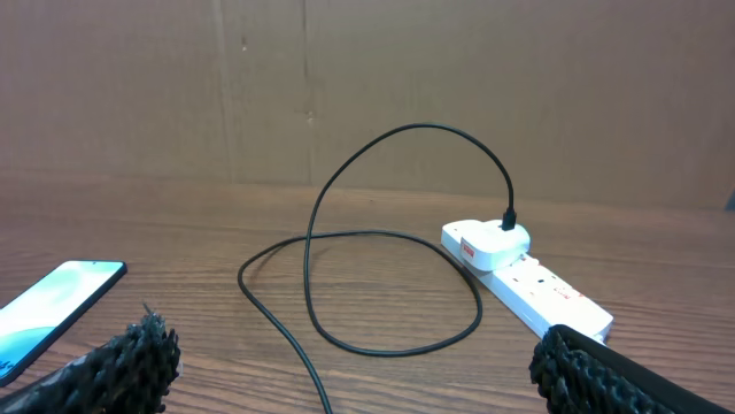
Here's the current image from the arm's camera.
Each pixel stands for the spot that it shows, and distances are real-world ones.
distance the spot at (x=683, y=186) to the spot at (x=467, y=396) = 21.2 inches
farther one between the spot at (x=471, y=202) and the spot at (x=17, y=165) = the spot at (x=17, y=165)
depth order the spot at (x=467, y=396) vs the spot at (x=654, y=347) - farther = the spot at (x=654, y=347)
